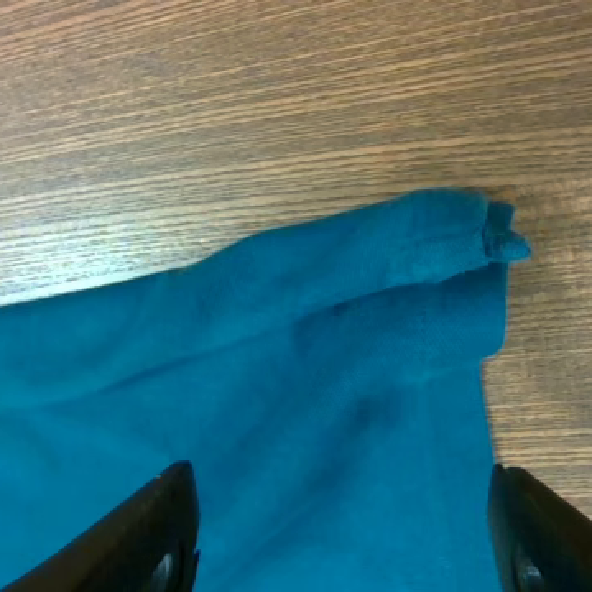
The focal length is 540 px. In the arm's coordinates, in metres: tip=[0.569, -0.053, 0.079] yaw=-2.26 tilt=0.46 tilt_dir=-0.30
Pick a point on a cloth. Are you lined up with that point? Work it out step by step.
Cloth: pixel (273, 364)
Going straight down, the gripper lands at: (403, 398)
Error right in the picture ~ -0.046 m
Error up in the picture ~ 0.010 m
Picture right, in the arm's axes = (cos(yaw), sin(yaw)) = (cos(-2.26), sin(-2.26)) = (-0.636, -0.772)
Picture up, in the arm's axes = (-sin(yaw), cos(yaw)) = (0.772, -0.636)
Move = error right * picture right + error up * picture up = -0.046 * (-0.636, -0.772) + 0.010 * (0.772, -0.636) = (0.037, 0.029) m
Target = tip + move = (0.569, -0.053) + (0.037, 0.029) = (0.606, -0.024) m
Length of the move = sqrt(0.037**2 + 0.029**2) = 0.047 m
Lined up (within 0.02 m)? 0.047 >= 0.02, so no
